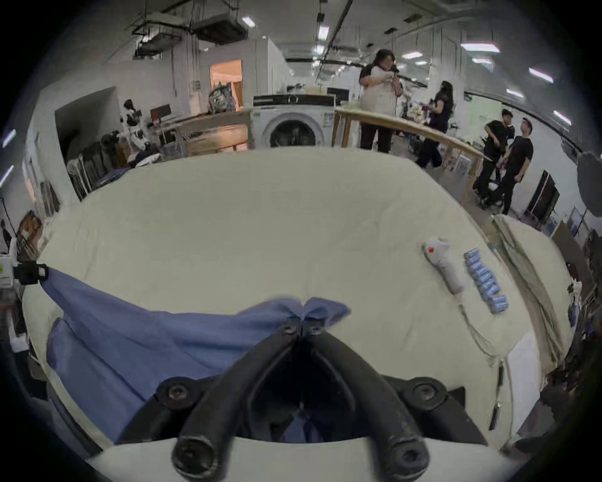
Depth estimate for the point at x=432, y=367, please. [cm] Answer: Approx. 16.6 cm
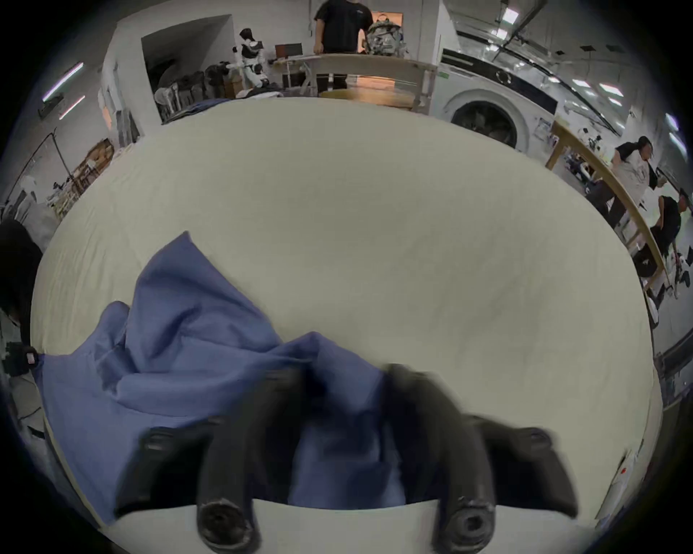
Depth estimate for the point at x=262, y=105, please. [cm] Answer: Approx. 46.2 cm
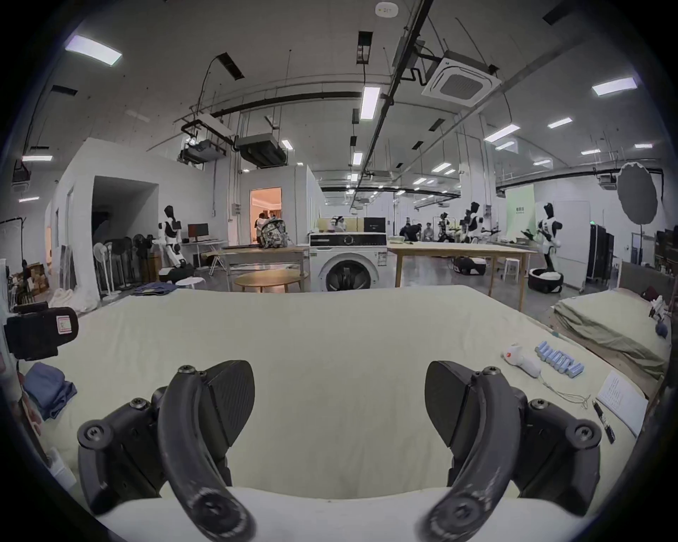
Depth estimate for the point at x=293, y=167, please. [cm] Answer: Approx. 592.1 cm
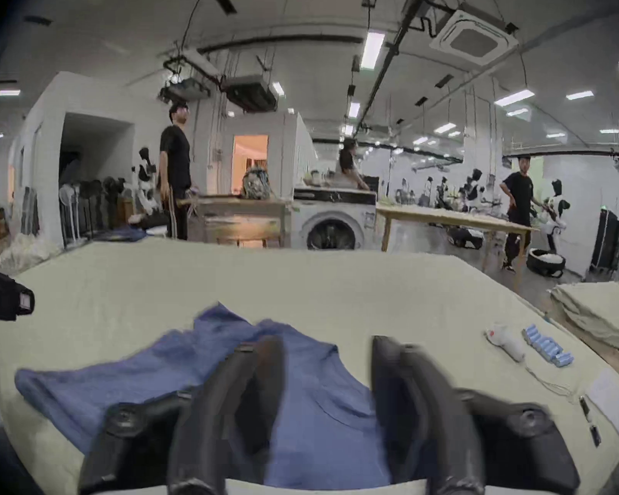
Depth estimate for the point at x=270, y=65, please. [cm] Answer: Approx. 559.5 cm
